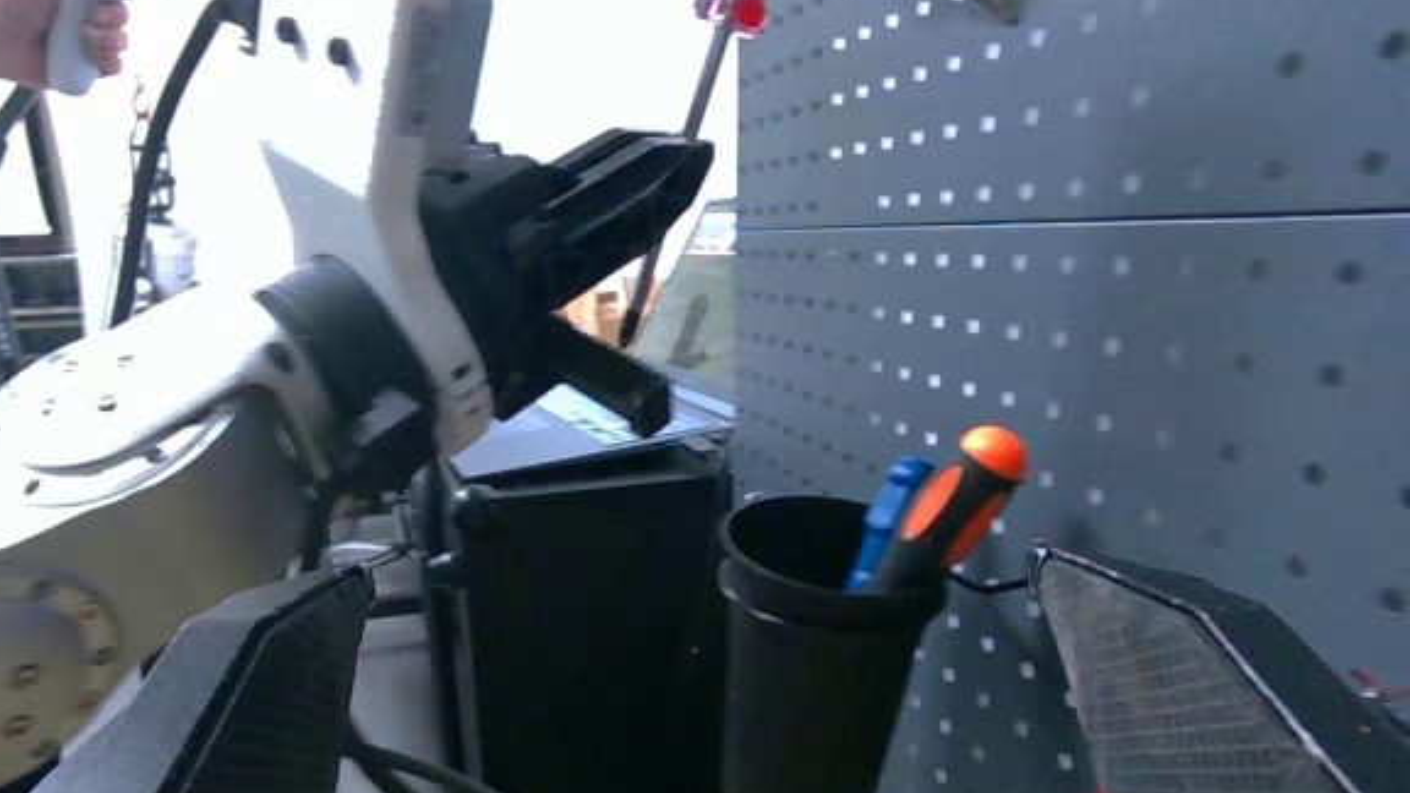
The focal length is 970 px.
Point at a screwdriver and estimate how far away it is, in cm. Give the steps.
Position in the image: (955, 510)
Edges: (899, 589), (1010, 430)
Apparent size = √((1010 - 899)² + (589 - 430)²) = 194 px
Real size ≈ 6.9 cm
Depth = focal length · real size / apparent size = 970 · 6.9 / 194 = 34.5 cm
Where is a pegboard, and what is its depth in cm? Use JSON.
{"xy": [1151, 277], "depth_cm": 30.2}
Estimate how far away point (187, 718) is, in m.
0.071
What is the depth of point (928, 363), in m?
0.433
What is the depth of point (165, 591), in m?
0.194
